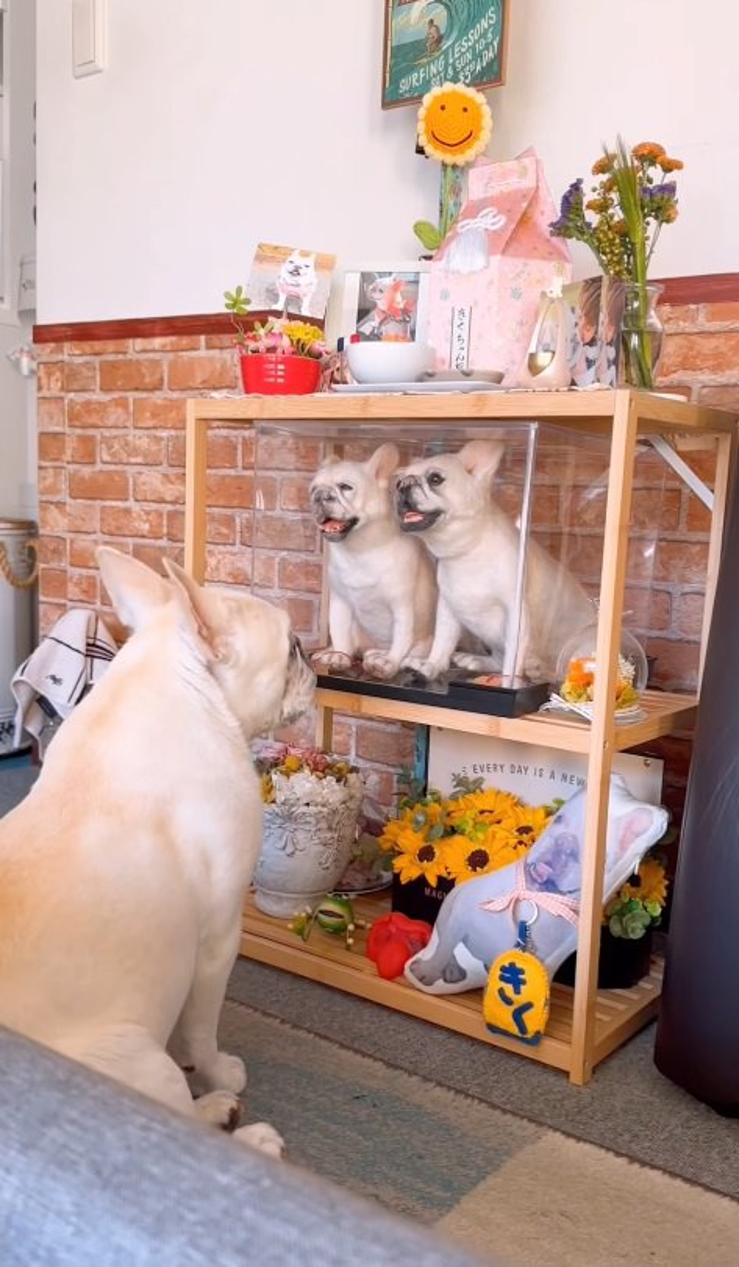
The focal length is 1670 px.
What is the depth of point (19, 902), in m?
1.491
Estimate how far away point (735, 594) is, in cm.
176.8
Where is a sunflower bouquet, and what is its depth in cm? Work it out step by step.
Pixel: (460, 831)
Edge pixels: (380, 844), (555, 811)
Apparent size = sqrt((555 - 380)**2 + (844 - 811)**2) = 178 px
Real size ~ 22.4 cm
Distance = focal length * real size / apparent size = 1670 * 22.4 / 178 = 210.2 cm
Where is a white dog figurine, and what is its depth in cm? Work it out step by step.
Pixel: (533, 894)
Edge pixels: (414, 985), (661, 806)
Apparent size = sqrt((661 - 414)**2 + (985 - 806)**2) = 305 px
Real size ~ 35.2 cm
Distance = focal length * real size / apparent size = 1670 * 35.2 / 305 = 192.7 cm
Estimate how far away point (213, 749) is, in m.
1.682
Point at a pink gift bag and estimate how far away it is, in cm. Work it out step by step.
Pixel: (494, 269)
Edge pixels: (469, 369), (528, 150)
Apparent size = sqrt((528 - 469)**2 + (369 - 150)**2) = 227 px
Real size ~ 27.1 cm
Distance = focal length * real size / apparent size = 1670 * 27.1 / 227 = 199.4 cm
